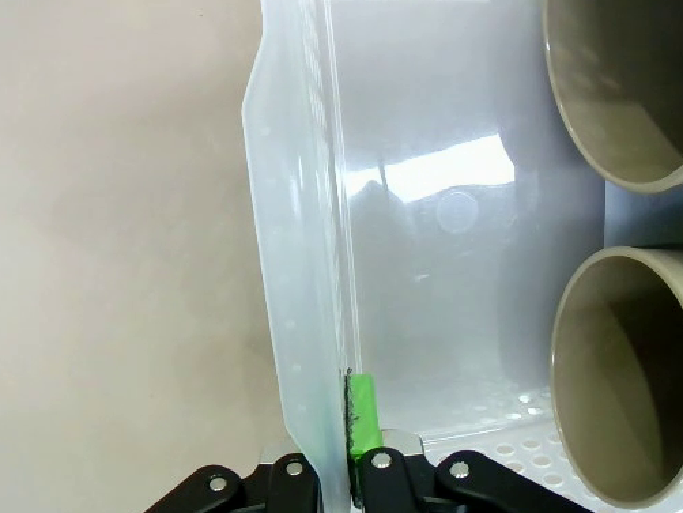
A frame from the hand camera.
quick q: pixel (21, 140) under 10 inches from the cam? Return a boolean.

True

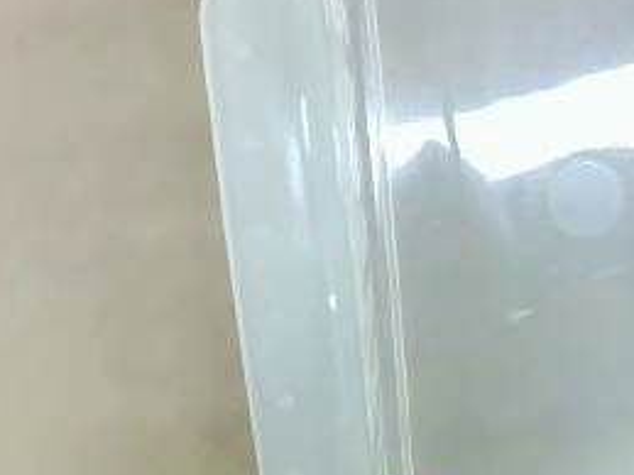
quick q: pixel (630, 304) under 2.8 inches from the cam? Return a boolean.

False

